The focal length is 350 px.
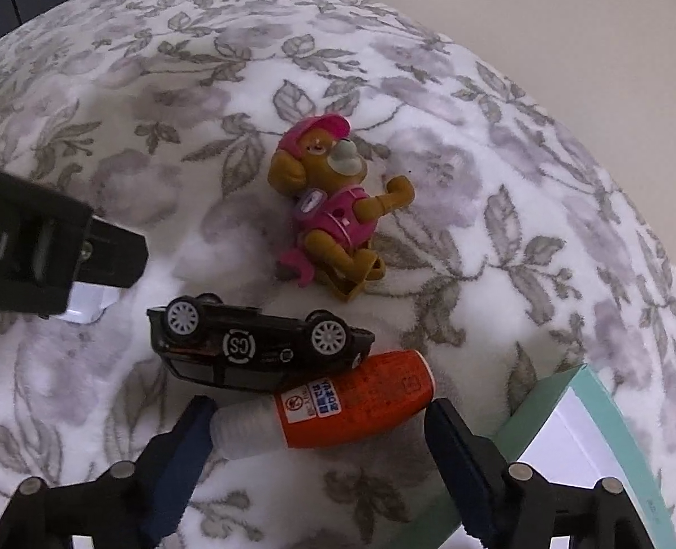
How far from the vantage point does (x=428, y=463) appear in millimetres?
116

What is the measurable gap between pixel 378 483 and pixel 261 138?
0.579 feet

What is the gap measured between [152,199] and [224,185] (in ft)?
0.121

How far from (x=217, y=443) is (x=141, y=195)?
0.124 meters

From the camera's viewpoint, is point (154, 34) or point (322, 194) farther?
point (154, 34)

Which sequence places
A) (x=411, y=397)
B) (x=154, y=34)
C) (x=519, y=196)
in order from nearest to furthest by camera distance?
(x=411, y=397) → (x=519, y=196) → (x=154, y=34)

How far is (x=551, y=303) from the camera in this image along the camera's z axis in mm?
160

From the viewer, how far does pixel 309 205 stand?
128 millimetres

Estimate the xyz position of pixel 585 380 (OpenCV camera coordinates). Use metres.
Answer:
(0.104, 0.041, 0.113)

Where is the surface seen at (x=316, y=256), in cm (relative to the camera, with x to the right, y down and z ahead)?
(-0.8, -0.7, 13.0)

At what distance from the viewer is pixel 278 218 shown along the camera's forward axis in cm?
15.5

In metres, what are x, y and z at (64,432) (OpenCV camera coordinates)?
(-0.108, 0.060, 0.095)

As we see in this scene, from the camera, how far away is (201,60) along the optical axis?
0.218 metres

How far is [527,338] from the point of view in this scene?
0.484 feet

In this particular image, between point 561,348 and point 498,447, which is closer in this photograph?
point 498,447

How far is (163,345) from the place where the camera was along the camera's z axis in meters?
0.094

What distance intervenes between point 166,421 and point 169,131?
0.520 ft

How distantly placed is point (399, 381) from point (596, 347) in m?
0.132

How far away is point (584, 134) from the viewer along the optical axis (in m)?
0.255

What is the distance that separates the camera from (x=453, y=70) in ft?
0.854

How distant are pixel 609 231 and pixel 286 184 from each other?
23.3cm

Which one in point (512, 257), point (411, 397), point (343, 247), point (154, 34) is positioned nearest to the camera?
point (411, 397)

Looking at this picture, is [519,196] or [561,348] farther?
[519,196]
